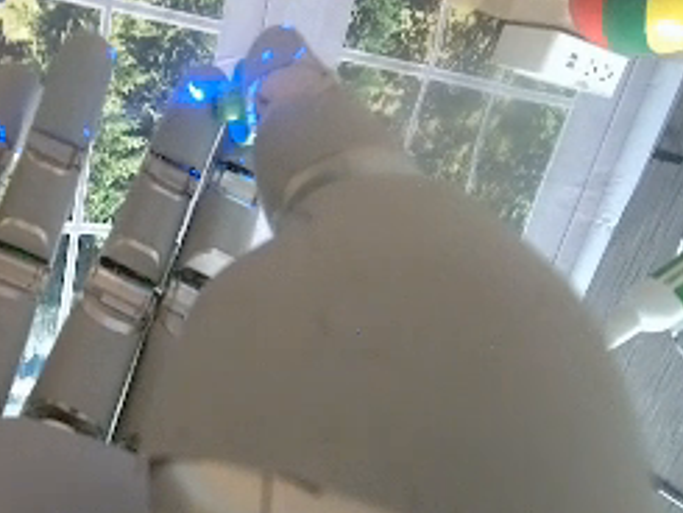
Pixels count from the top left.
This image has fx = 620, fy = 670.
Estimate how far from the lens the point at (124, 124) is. roughly 56.0 centimeters
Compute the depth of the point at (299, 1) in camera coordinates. roughly 63.7 centimeters
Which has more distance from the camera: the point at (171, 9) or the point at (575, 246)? the point at (575, 246)
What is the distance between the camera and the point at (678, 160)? roughly 192.2 centimeters
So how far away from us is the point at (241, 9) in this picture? roughly 59.9 centimeters
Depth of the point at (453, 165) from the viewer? roughly 85.7 centimeters
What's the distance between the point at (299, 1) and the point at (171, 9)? roughly 13.7 centimeters
